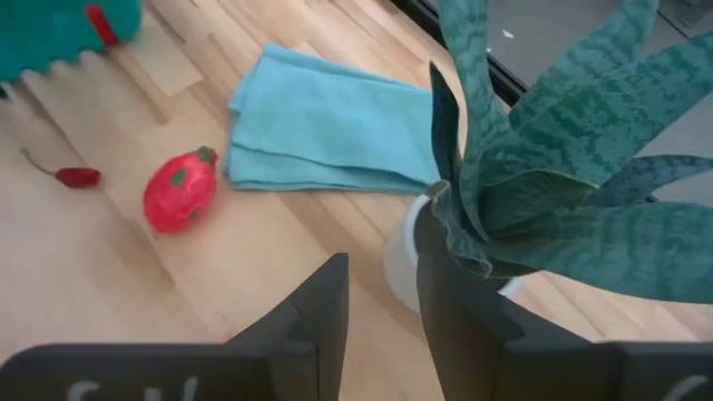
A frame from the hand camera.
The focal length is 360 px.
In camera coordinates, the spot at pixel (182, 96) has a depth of 36 cm.
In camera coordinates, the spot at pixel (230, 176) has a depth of 33 cm.
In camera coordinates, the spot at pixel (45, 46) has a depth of 33 cm.
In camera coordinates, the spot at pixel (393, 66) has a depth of 41 cm.
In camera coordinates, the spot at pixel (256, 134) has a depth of 34 cm.
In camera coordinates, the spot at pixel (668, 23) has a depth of 188 cm.
